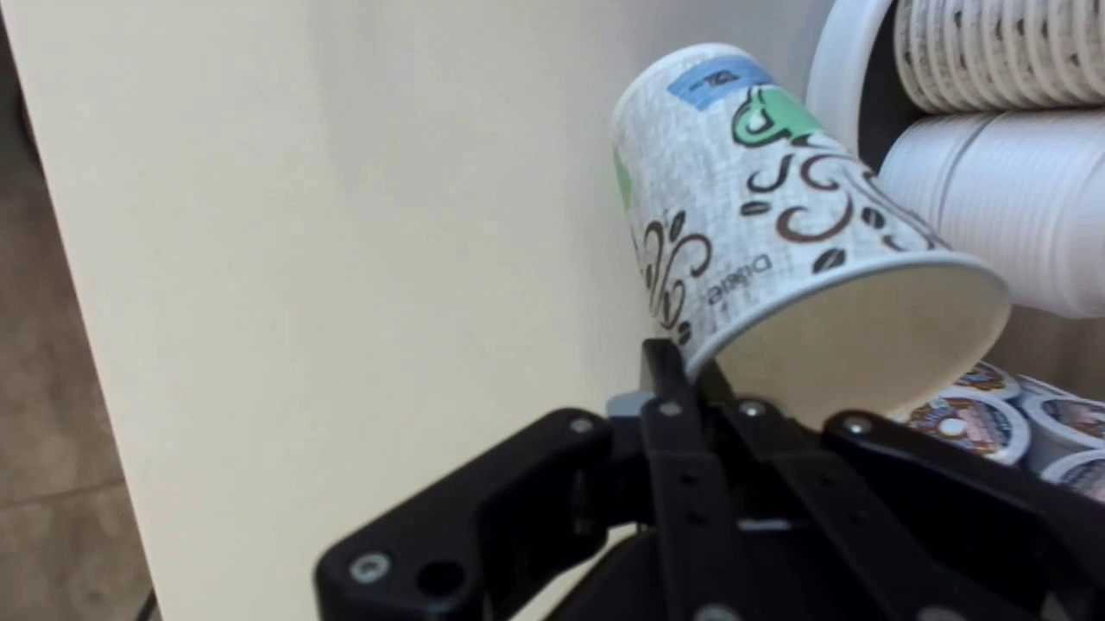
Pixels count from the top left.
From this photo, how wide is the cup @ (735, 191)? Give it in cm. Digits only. 6.5
